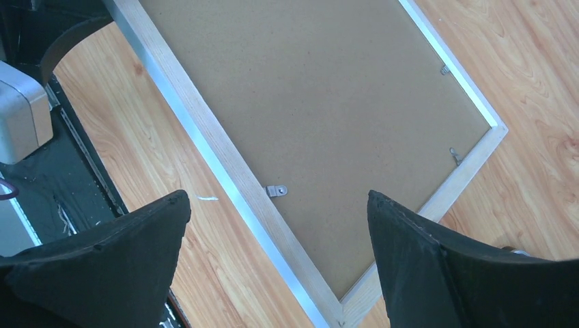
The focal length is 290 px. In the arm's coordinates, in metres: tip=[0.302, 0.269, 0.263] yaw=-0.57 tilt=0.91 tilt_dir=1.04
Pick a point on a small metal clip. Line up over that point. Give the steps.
Small metal clip: at (274, 190)
Where the gripper would land: (282, 192)
Offset right in the picture ≈ -0.005 m
Offset up in the picture ≈ 0.000 m
Picture right, in the arm's axes = (cos(yaw), sin(yaw)) = (cos(-0.57), sin(-0.57)) = (0.842, -0.540)
Picture up, in the arm's axes = (-sin(yaw), cos(yaw)) = (0.540, 0.842)
Move = offset right · picture right + offset up · picture up = -0.005 · (0.842, -0.540) + 0.000 · (0.540, 0.842) = (-0.004, 0.003) m
Goal = tip + move = (0.302, 0.269) + (-0.004, 0.003) = (0.298, 0.272) m
Distance to move = √((-0.004)² + 0.003²) = 0.005 m
Lined up before the move (within 0.02 m)? 0.005 < 0.02, so yes
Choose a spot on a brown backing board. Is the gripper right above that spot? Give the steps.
Brown backing board: at (344, 115)
Where the gripper would land: (282, 192)
Offset right in the picture ≈ 0.049 m
Offset up in the picture ≈ 0.060 m
Picture right, in the arm's axes = (cos(yaw), sin(yaw)) = (cos(-0.57), sin(-0.57)) = (0.842, -0.540)
Picture up, in the arm's axes = (-sin(yaw), cos(yaw)) = (0.540, 0.842)
Move = offset right · picture right + offset up · picture up = 0.049 · (0.842, -0.540) + 0.060 · (0.540, 0.842) = (0.074, 0.024) m
Goal = tip + move = (0.302, 0.269) + (0.074, 0.024) = (0.376, 0.293) m
Distance to move = √(0.074² + 0.024²) = 0.078 m
Lined up (within 0.02 m)? 0.078 ≥ 0.02, so no
